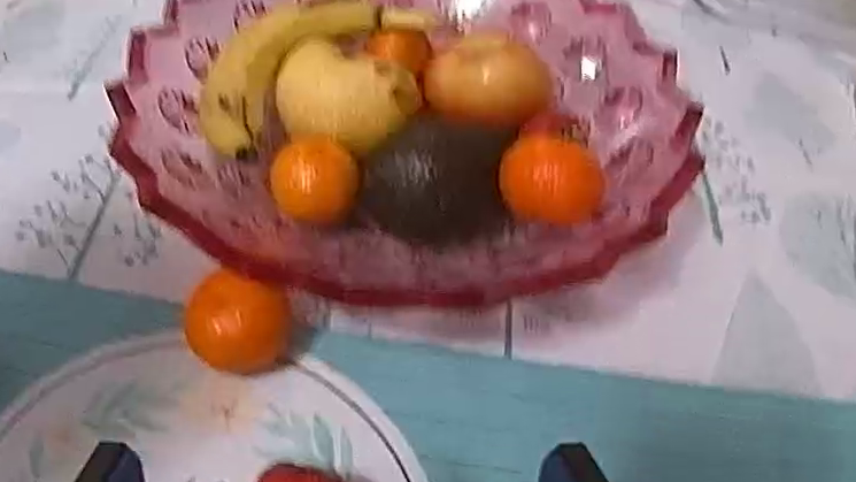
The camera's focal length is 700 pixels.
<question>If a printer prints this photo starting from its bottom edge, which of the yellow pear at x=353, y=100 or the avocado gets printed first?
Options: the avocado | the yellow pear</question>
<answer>the avocado</answer>
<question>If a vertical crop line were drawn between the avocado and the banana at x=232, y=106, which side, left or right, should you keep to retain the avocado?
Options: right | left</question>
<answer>right</answer>
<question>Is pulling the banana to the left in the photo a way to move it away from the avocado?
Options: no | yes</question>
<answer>yes</answer>
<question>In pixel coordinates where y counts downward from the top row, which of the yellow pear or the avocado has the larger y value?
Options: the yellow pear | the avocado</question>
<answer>the avocado</answer>
